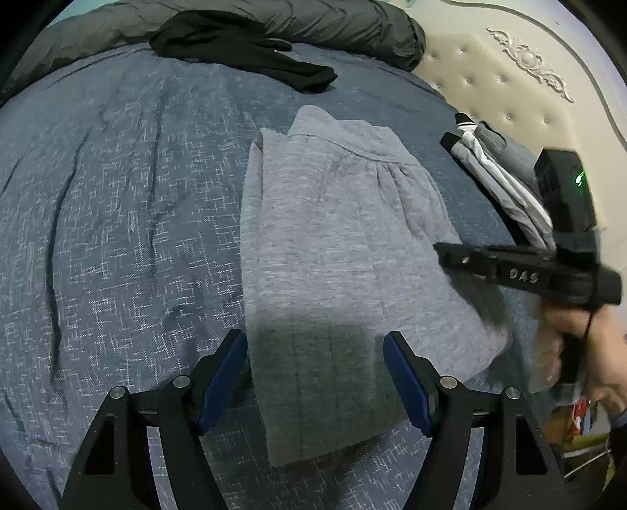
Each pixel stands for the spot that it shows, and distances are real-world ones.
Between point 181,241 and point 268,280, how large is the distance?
71 millimetres

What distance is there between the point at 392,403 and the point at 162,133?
0.303 m

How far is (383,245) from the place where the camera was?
176 millimetres

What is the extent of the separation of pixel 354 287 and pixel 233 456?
0.132 m

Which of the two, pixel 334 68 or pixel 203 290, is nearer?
pixel 203 290

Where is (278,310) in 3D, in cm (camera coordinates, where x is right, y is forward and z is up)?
(-1.9, 13.5, -2.3)

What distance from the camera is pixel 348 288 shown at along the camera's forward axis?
0.153 meters

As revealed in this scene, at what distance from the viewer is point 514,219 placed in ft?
1.042

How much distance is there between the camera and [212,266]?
15.4 centimetres

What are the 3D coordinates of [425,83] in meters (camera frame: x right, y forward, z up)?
(0.384, 0.589, 0.636)

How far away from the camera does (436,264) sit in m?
0.186

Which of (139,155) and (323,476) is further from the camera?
(139,155)

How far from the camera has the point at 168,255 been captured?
145 millimetres

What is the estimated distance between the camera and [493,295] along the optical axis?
19.3 cm

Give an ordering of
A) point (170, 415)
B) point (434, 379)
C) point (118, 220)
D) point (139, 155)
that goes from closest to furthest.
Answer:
1. point (170, 415)
2. point (434, 379)
3. point (118, 220)
4. point (139, 155)

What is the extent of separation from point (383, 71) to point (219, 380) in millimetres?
829

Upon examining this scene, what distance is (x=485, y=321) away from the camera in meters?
0.182

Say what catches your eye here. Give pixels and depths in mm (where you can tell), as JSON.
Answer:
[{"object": "cream tufted headboard", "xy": [509, 78]}, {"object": "grey knit garment", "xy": [332, 255], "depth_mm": 158}, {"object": "black garment", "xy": [242, 50]}, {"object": "rolled dark grey duvet", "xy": [314, 19]}, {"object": "blue bed cover", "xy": [117, 215], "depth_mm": 142}]
